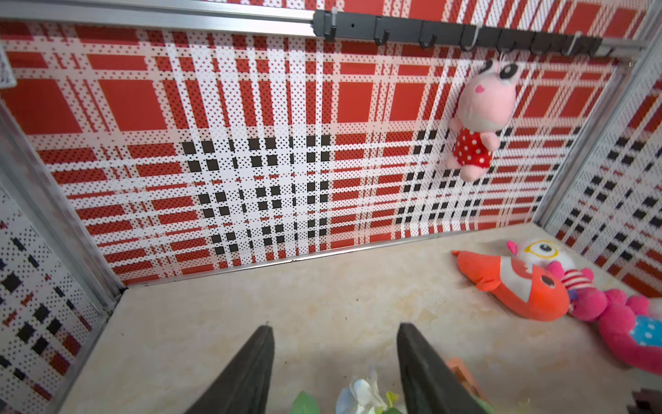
Q: Going by depth from the camera, is the spot at 519,326 the nearer one relative to the spot at 569,210?
A: yes
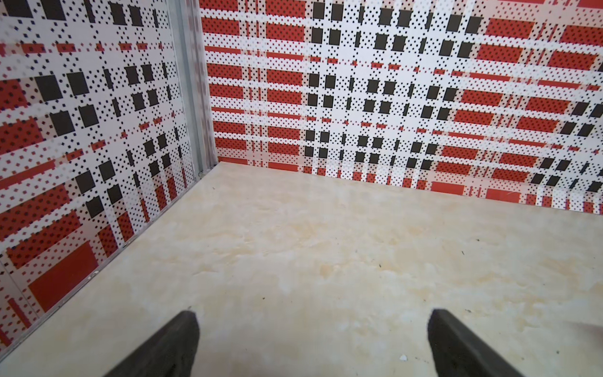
Q: Going by depth from the camera, is the spot at 382,181 the nearer one relative to the spot at 232,329?
A: no
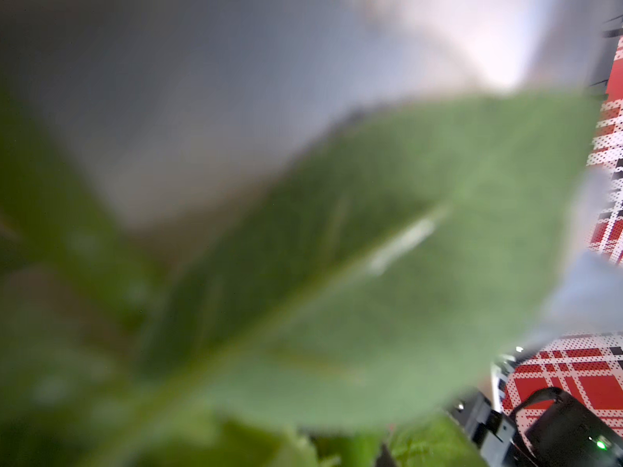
Q: Going by depth from the camera, is the spot at 557,403 the nearer one relative to the spot at 563,377?
A: yes
